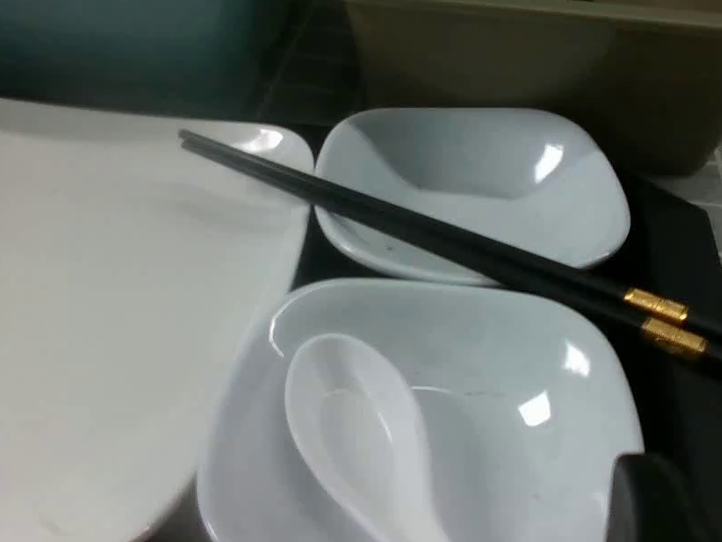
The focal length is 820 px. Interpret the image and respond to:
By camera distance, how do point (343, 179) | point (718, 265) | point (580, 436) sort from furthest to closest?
point (343, 179) → point (718, 265) → point (580, 436)

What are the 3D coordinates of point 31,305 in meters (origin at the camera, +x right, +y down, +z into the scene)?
(-0.127, 0.014, 0.330)

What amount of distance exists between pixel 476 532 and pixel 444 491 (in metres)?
0.018

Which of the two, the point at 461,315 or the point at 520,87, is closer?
the point at 461,315

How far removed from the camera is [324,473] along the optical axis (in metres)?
0.266

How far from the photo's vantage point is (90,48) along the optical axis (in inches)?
15.58

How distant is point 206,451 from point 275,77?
275 mm

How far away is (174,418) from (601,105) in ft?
0.752

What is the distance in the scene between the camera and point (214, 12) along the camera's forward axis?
1.229 ft

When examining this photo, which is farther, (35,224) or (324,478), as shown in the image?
(35,224)

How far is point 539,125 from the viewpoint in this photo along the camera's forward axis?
14.58 inches

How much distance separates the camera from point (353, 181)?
14.79 inches

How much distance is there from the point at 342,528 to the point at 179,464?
0.183ft

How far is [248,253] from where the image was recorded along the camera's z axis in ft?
1.157

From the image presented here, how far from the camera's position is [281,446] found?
27.6cm

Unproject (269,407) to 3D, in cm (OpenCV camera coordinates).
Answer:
(-3.2, 4.7, 28.4)

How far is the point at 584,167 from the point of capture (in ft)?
1.182

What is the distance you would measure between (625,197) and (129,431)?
0.216 m

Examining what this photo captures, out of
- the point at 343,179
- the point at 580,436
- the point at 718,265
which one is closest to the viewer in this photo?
the point at 580,436

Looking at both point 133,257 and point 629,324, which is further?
point 133,257

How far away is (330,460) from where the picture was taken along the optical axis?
27.2 cm

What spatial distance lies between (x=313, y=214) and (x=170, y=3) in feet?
0.367

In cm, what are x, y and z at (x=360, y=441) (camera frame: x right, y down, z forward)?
(0.0, 5.8, 27.9)
